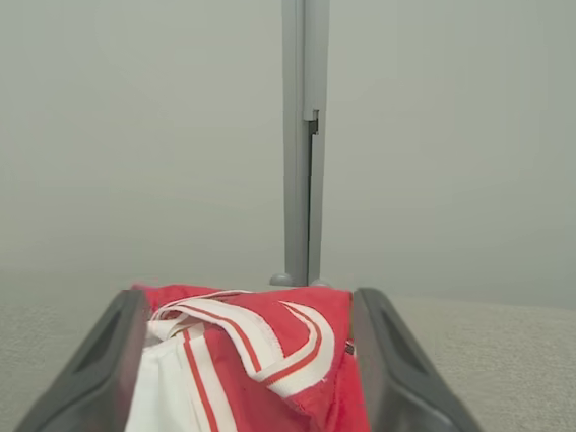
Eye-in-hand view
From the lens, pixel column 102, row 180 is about 820 millimetres away.
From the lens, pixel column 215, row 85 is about 742 millimetres away.
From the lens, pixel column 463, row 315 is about 437 millimetres away.
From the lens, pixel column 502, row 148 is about 674 millimetres away.
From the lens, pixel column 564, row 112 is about 647 millimetres away.
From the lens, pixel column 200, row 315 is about 279 millimetres away.
